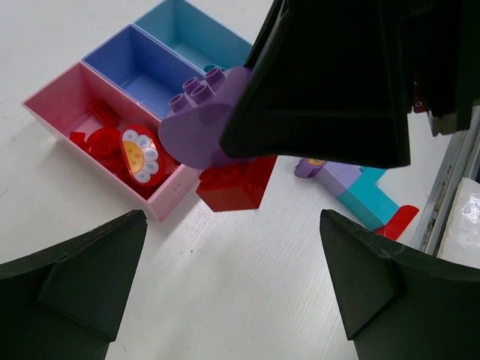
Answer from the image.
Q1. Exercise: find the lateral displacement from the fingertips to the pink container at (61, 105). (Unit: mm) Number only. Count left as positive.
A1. 191

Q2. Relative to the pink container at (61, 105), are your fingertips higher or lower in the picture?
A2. lower

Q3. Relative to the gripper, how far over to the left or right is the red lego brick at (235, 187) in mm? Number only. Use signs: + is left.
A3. -3

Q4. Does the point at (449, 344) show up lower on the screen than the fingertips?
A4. yes

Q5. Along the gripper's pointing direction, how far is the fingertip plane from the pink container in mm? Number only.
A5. 186

